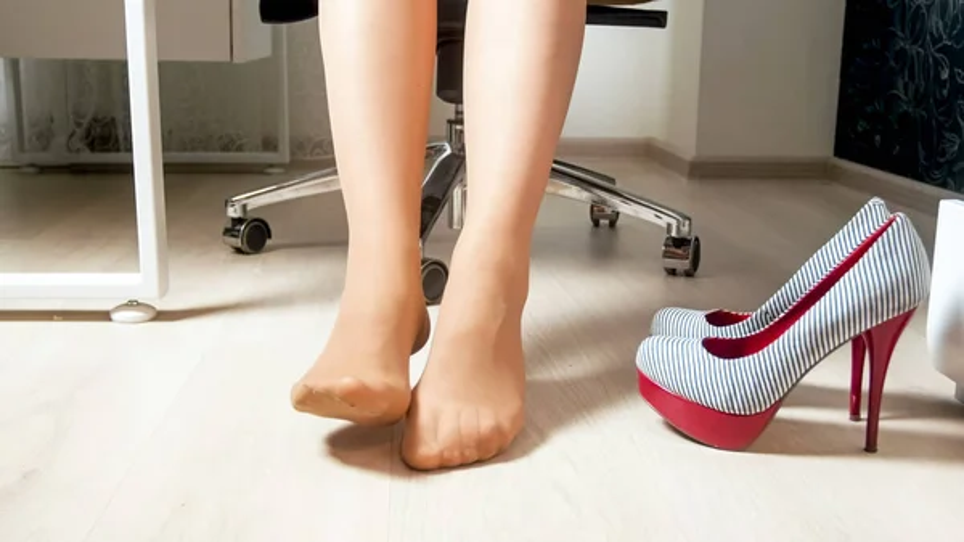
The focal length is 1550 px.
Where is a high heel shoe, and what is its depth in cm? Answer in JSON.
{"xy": [791, 343], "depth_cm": 106.7}
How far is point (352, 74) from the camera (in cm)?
111.7
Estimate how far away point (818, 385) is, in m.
1.241
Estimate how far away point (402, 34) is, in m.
1.117
